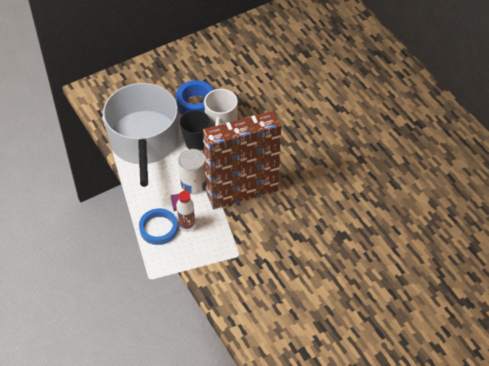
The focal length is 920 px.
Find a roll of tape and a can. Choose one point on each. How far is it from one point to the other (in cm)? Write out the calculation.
Roll of tape: pixel (161, 238), depth ≈ 234.8 cm
Can: pixel (192, 171), depth ≈ 237.4 cm
Offset across the image ≈ 18.9 cm
Depth offset = 237.4 − 234.8 = 2.6 cm
Straight-line distance = √(offset across the image² + depth offset²) = √(18.9² + 2.6²) = 19.1 cm
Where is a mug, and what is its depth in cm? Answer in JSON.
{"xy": [221, 105], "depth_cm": 260.1}
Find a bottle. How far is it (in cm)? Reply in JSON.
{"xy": [186, 212], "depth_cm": 231.6}
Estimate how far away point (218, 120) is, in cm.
249.7
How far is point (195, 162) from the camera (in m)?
2.385
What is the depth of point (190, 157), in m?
2.396
